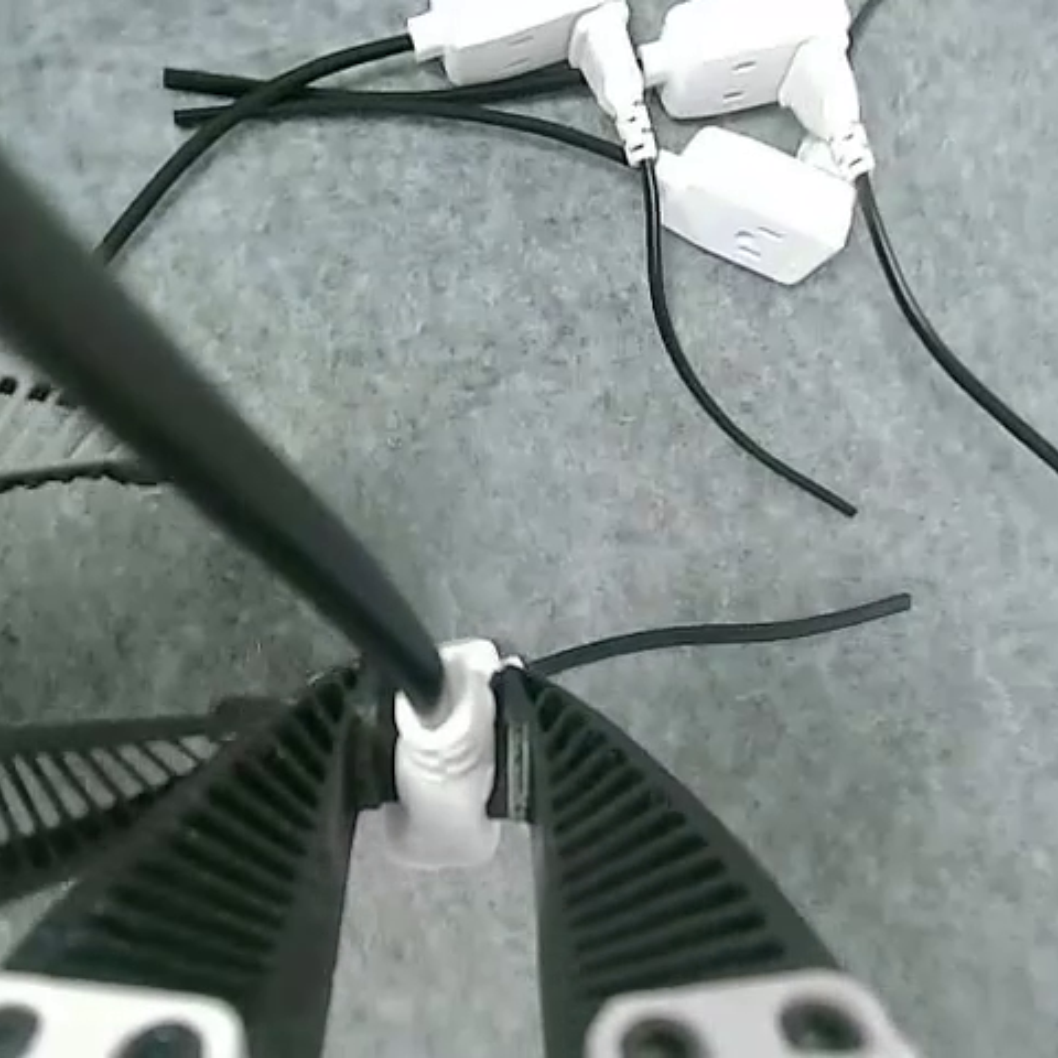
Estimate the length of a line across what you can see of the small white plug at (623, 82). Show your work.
Real size ≈ 1.4 cm
Opposite edges: (591, 90), (643, 78)
Apparent size = sqrt((643 - 591)^2 + (90 - 78)^2) = 53 px
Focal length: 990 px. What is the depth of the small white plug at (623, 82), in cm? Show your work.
Distance from the camera = focal length * real size / apparent size = 990 * 1.4 / 53 = 26.2 cm
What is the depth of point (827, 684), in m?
0.30
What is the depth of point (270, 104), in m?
0.26
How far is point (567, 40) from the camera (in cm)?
27.2
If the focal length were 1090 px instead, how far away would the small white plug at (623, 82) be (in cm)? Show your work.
Distance from the camera = focal length * real size / apparent size = 1090 * 1.4 / 53 = 28.8 cm
